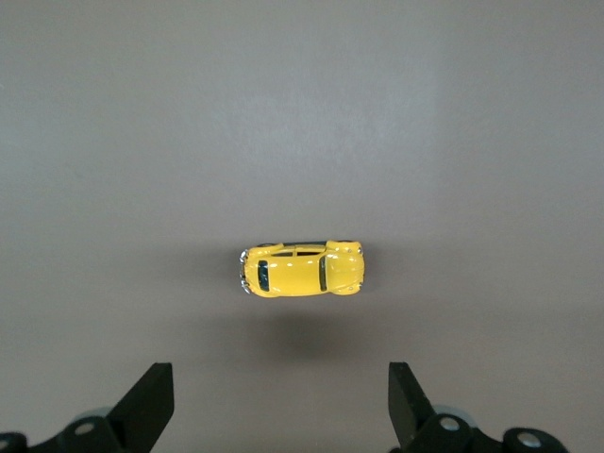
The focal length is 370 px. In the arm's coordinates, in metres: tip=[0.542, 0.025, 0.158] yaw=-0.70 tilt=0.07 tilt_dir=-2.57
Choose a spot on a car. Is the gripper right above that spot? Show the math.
Car: pixel (302, 269)
Spot straight below the gripper: (295, 282)
Error right in the image ≈ 0.007 m
Error up in the image ≈ 0.011 m
Image right, in the arm's axes = (cos(yaw), sin(yaw)) = (cos(-0.70), sin(-0.70)) = (0.765, -0.644)
Image up, in the arm's axes = (-sin(yaw), cos(yaw)) = (0.644, 0.765)
Move = error right · image right + error up · image up = 0.007 · (0.765, -0.644) + 0.011 · (0.644, 0.765) = (0.012, 0.004) m
Goal = tip + move = (0.542, 0.025) + (0.012, 0.004) = (0.554, 0.029) m
Length of the move = √(0.012² + 0.004²) = 0.013 m
Lined up (within 0.02 m)? 0.013 < 0.02, so yes
